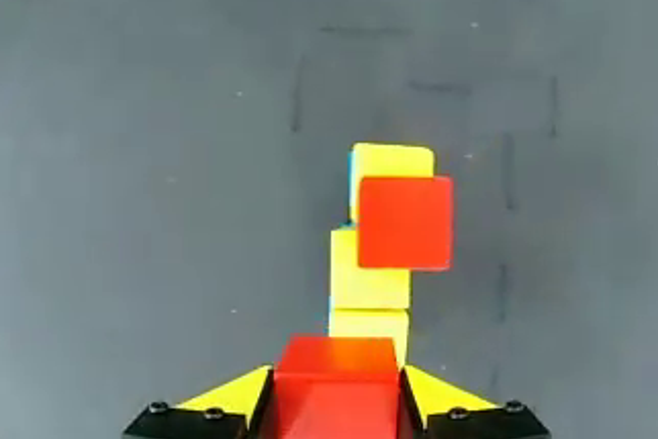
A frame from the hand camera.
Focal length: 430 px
Take the yellow cube @ (377, 323) as the reference point: in the frame, is the red cube @ (405, 211) up or down from it? up
Is the red cube @ (405, 211) narrow enough to fit between gripper fingers opened all the way to 6 centimetres? True or false? true
